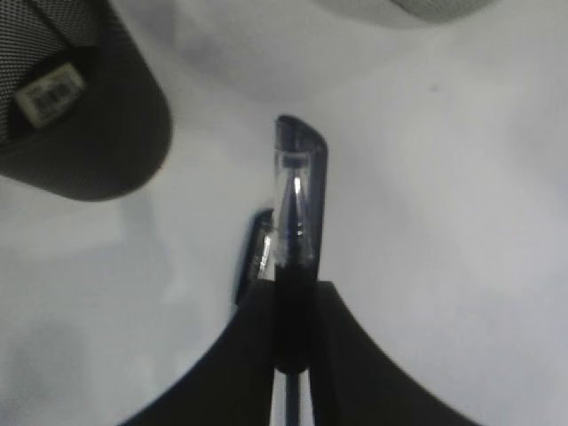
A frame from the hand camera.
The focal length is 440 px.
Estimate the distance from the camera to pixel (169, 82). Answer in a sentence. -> The distance between the camera and pixel (169, 82) comes out to 23.0 cm.
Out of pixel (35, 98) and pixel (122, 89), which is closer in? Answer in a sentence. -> Pixel (35, 98) and pixel (122, 89) differ in depth, and the closer of them is pixel (122, 89).
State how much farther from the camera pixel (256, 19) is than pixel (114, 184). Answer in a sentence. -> The distance from the camera to pixel (256, 19) minus the distance to pixel (114, 184) comes out to 3.3 cm.
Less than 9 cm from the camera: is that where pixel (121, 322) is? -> No
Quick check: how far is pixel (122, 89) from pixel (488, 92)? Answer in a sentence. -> Pixel (122, 89) and pixel (488, 92) are 19.3 cm apart.
